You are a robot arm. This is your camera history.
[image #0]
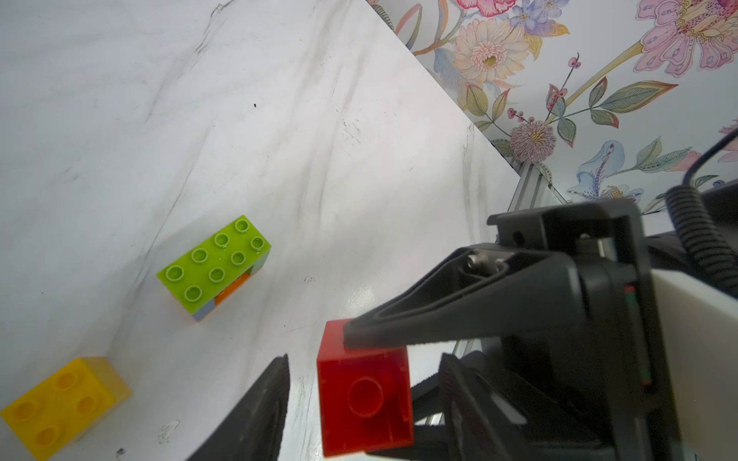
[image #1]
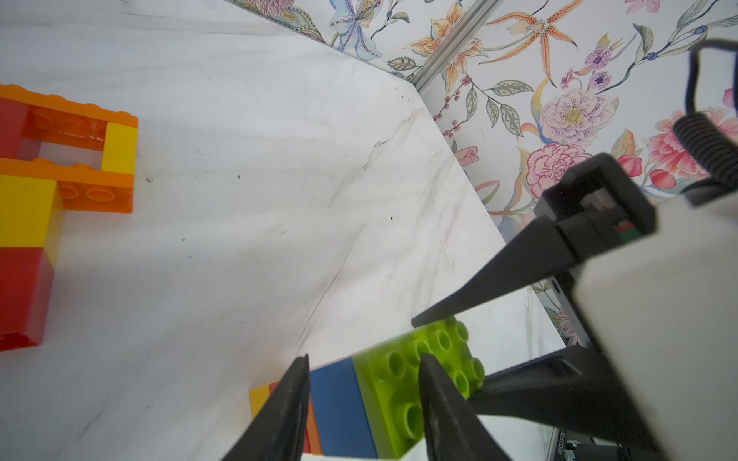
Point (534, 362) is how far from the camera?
approximately 121 mm
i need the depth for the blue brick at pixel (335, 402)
approximately 101 mm
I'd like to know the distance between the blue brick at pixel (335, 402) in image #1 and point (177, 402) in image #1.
approximately 121 mm
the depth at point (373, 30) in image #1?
approximately 565 mm
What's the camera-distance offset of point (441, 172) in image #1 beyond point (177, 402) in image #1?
approximately 400 mm
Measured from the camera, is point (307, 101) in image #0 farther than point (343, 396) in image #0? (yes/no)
yes
